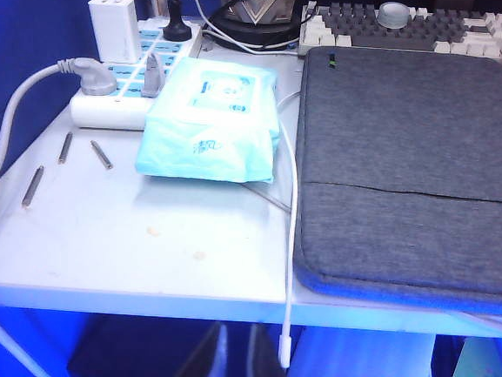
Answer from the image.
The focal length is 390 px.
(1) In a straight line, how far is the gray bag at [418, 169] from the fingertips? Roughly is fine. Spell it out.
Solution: Thirty centimetres.
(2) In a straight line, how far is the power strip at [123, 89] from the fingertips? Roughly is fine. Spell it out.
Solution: Thirty-nine centimetres.
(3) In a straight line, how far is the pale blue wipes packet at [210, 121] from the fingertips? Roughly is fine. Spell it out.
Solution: Twenty-seven centimetres.
